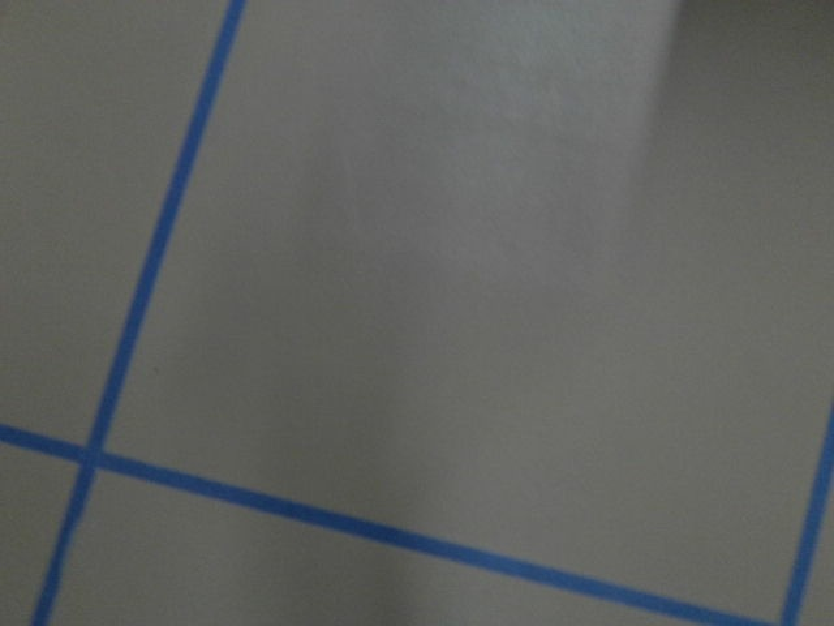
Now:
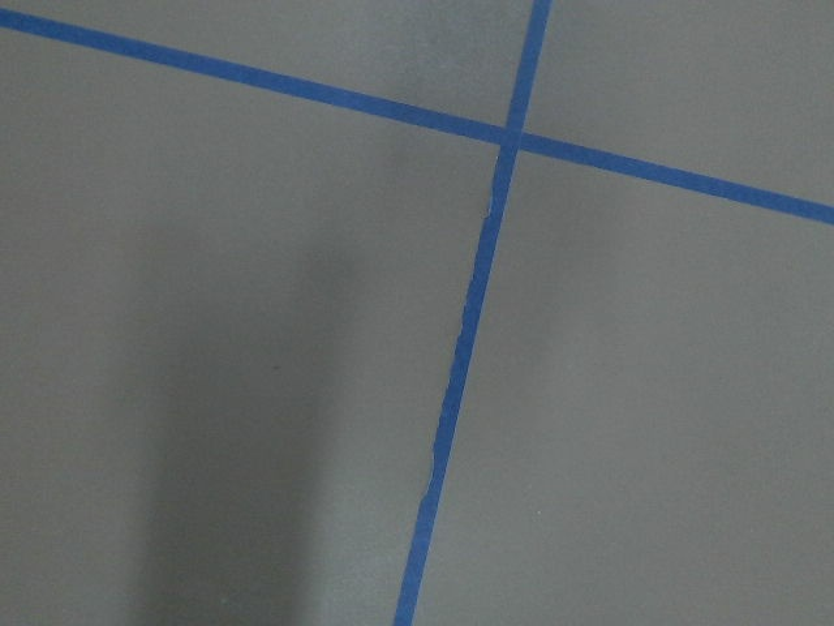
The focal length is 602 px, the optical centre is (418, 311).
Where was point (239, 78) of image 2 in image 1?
[518, 576]
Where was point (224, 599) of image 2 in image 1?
out of view
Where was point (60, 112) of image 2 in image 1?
[346, 608]
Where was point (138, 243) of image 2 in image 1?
out of view
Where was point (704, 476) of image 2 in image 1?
out of view
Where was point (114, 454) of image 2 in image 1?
out of view
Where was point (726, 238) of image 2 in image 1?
out of view
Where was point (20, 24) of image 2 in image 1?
[308, 518]
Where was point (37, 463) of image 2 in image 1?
out of view
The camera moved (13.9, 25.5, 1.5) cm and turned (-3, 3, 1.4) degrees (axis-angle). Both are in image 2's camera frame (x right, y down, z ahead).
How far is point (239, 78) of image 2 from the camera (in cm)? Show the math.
In image 1: (518, 576)
Lens distortion: small
Without the rotation = (518, 576) rotated by (3, -3, -1.4) degrees = (490, 535)
Shift in y = 535 − 78 = 457 px
Pixels from centre = 535 − 311 = 224 px
Depth = (focal length × move down − pixels from centre × move ahead) ÷ shift = (602 × 25.5 − 224 × 1.5) ÷ 457 = (15351 − 336) ÷ 457 = 15015 ÷ 457 = 32.9 cm
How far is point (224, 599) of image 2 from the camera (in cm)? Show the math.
In image 1: out of view, so can't triangulate
Depth ≈ 32.4 cm
